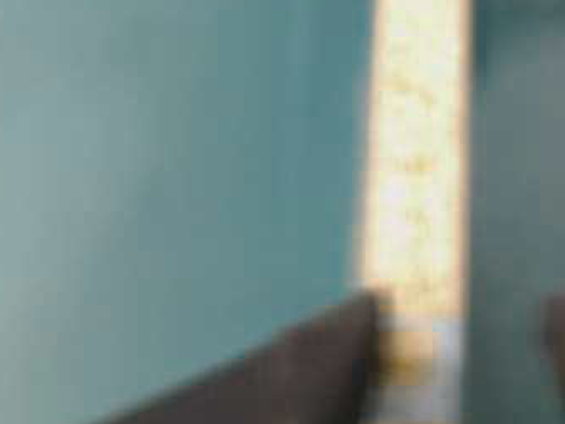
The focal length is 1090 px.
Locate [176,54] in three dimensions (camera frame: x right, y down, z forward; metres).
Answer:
(-0.021, -0.032, 0.227)

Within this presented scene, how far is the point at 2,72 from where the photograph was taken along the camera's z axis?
0.229 meters

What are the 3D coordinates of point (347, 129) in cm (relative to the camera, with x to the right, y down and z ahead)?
(1.3, -1.6, 21.5)

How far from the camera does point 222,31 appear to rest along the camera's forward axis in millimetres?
228

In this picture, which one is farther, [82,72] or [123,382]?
[82,72]

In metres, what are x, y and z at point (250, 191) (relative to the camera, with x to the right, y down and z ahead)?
(-0.006, -0.004, 0.211)

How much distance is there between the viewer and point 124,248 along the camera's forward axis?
208 millimetres

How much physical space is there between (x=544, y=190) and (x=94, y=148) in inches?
3.45

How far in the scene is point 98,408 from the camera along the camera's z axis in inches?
7.66

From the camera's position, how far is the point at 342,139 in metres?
0.214

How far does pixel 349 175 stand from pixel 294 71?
2.6 centimetres

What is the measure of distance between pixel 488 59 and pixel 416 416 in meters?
0.089

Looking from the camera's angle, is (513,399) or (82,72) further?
(82,72)

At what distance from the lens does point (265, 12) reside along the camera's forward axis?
229 mm

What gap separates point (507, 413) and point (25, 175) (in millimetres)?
103

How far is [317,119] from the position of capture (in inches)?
8.52

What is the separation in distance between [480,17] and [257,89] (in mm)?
48

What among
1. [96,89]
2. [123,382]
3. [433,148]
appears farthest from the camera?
[96,89]

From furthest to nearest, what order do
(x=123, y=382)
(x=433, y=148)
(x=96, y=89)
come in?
(x=96, y=89)
(x=123, y=382)
(x=433, y=148)

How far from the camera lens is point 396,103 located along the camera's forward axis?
0.569ft

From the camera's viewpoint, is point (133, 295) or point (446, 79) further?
point (133, 295)

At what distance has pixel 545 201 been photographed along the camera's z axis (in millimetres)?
204

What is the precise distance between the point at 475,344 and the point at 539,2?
0.075 meters
